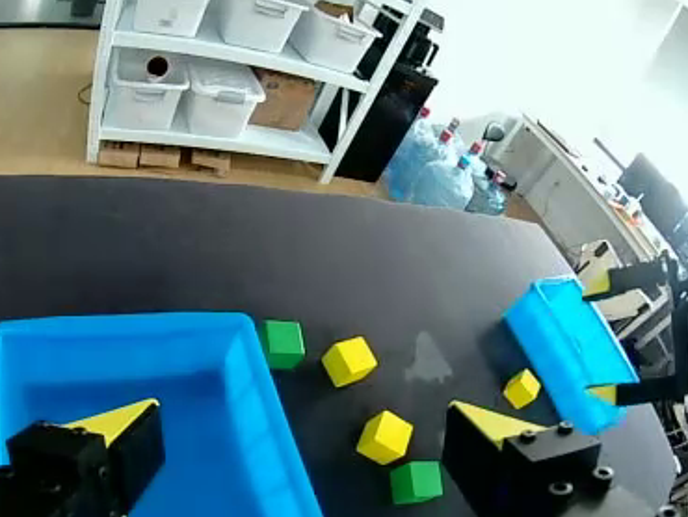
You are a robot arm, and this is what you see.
Q: closest to cam between the spot at column 348, row 443 and the spot at column 264, row 504?
A: The spot at column 264, row 504 is nearer the lens.
Q: Depth to the spot at column 8, row 344, please. (in centimetres) Roughly is fine.
A: I'd estimate 16 cm.
Q: Which one's further back, the spot at column 486, row 372 or the spot at column 337, row 26?
A: That's the spot at column 337, row 26.
Q: Does the spot at column 147, row 281 appear deeper in the image than the spot at column 116, row 77?
A: No.
Q: How far apart are the spot at column 147, row 281 and the spot at column 348, row 443 in real space, point to point in centimetres? Roughly is fine.
A: 22 cm or so.
